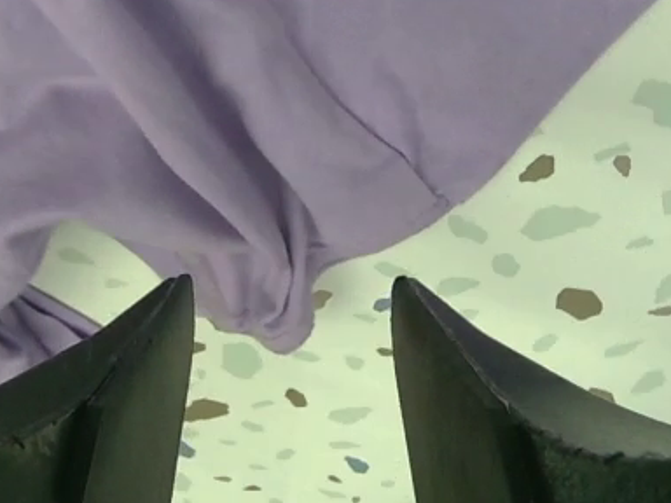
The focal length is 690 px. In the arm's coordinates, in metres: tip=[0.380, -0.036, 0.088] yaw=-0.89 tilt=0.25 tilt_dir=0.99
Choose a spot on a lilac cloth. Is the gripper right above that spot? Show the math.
Lilac cloth: pixel (235, 23)
Where the gripper would land: (312, 109)
Offset right in the image ≈ -0.023 m
Offset up in the image ≈ 0.027 m
Image right, in the arm's axes = (cos(yaw), sin(yaw)) = (cos(-0.89), sin(-0.89)) = (0.629, -0.777)
Image up, in the arm's axes = (-sin(yaw), cos(yaw)) = (0.777, 0.629)
Move = offset right × image right + offset up × image up = -0.023 × (0.629, -0.777) + 0.027 × (0.777, 0.629) = (0.007, 0.035) m
Goal = tip + move = (0.380, -0.036) + (0.007, 0.035) = (0.387, -0.001) m
Distance to move = √(0.007² + 0.035²) = 0.036 m
Lined up (within 0.02 m)? 0.036 ≥ 0.02, so no
